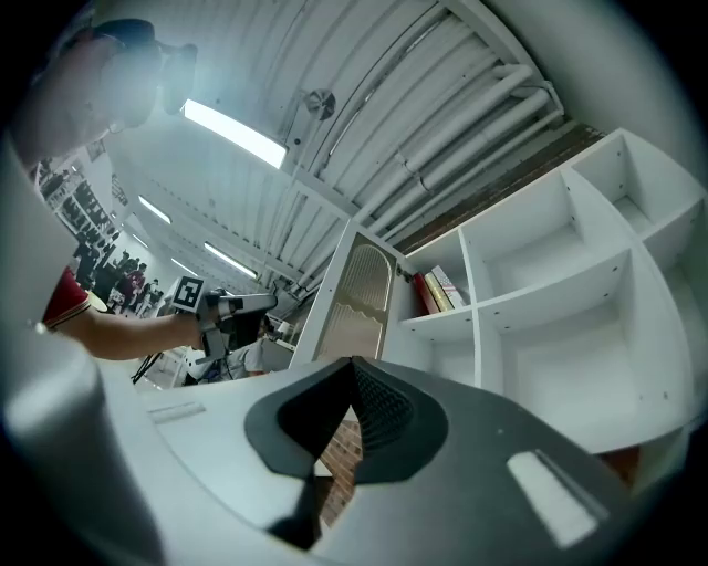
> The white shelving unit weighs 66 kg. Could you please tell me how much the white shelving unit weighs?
The white shelving unit weighs 66 kg.
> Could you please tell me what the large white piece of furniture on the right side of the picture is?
It is a white shelving unit with open compartments.
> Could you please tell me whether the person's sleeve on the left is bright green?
No, the sleeve is red.
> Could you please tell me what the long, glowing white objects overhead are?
They are ceiling lights.
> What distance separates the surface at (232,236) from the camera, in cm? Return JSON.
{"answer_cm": 271.6}
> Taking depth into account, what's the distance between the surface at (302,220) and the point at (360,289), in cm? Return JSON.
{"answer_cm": 189.0}
